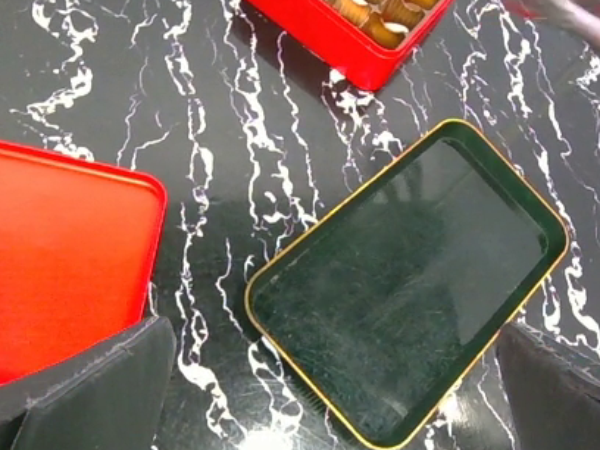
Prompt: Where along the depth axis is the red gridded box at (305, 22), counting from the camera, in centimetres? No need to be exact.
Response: 58cm

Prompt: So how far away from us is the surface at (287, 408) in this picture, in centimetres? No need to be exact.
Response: 45cm

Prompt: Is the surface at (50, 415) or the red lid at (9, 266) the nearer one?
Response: the surface at (50, 415)

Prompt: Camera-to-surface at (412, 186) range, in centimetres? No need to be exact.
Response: 56cm

